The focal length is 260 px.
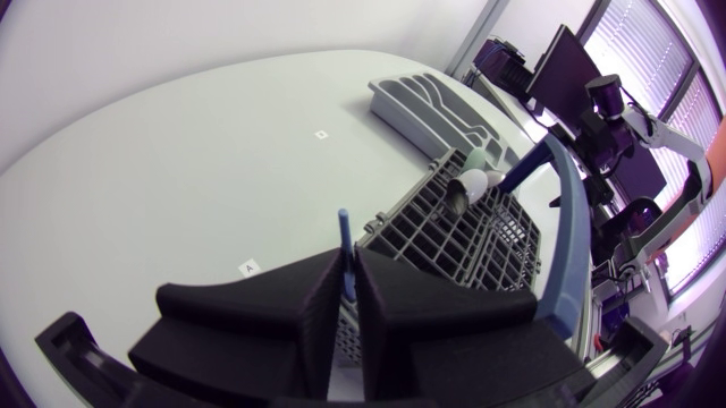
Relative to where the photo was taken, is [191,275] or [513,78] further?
[513,78]

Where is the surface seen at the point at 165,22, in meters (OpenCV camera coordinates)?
(-0.308, -0.268, 0.273)

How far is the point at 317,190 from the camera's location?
319 mm

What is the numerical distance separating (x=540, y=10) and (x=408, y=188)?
2122 millimetres

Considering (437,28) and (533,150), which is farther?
(437,28)

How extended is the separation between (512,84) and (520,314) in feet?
5.098

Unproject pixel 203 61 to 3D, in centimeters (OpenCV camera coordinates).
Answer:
(-29.0, -24.1, 40.0)

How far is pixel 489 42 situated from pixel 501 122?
0.747 m

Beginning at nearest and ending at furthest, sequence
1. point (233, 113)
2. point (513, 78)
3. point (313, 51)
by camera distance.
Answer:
point (233, 113) → point (313, 51) → point (513, 78)

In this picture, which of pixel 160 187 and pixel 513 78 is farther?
pixel 513 78

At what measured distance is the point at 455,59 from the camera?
0.872 meters

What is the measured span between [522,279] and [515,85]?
1.434 m

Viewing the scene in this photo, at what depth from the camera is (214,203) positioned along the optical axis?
25.7cm

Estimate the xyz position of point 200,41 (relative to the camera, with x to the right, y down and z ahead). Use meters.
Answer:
(-0.280, -0.265, 0.359)

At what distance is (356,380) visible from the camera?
19.0 cm

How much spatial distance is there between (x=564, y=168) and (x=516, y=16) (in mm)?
2090

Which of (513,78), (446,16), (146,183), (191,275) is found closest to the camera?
(191,275)

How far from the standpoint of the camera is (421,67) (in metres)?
0.823

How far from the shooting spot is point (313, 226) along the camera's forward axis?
0.286m

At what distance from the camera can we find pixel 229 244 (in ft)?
0.772

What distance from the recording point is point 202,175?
272 mm

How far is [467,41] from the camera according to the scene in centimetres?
80.0

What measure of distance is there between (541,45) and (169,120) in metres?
2.384
